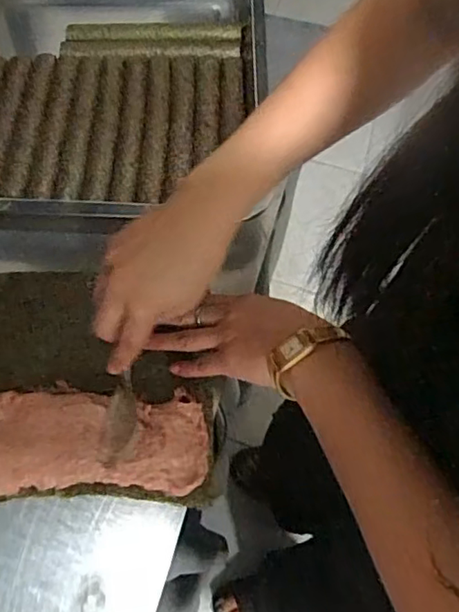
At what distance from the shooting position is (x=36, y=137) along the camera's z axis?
1.653 feet

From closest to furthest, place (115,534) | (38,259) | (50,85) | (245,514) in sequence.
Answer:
(115,534), (38,259), (50,85), (245,514)

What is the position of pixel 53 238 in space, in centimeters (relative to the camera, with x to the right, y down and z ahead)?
(-16.7, -6.7, 49.1)

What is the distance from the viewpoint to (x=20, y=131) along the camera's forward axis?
0.51 m

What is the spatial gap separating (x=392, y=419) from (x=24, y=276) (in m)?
0.32

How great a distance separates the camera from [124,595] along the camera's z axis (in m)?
0.40

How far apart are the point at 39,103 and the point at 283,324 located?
0.35 meters

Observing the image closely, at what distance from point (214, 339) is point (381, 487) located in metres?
0.16

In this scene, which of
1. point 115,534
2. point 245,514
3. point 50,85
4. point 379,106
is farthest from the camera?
point 245,514

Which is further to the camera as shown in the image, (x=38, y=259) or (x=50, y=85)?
(x=50, y=85)

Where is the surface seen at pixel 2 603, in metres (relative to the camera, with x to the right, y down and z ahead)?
(-0.157, 0.195, 0.388)

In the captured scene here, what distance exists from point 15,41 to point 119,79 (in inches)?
8.39

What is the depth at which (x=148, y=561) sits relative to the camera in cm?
40.8

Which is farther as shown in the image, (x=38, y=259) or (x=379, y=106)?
(x=38, y=259)

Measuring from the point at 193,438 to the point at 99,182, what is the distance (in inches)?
9.36

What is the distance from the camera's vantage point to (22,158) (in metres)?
0.49

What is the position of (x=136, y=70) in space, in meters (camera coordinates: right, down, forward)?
(-0.101, -0.258, 0.549)

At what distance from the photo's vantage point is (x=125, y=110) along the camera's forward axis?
1.716 ft

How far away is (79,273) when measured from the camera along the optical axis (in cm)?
47.6

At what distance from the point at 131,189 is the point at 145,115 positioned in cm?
9.0

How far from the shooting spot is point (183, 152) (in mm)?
502

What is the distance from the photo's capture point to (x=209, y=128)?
0.51 metres
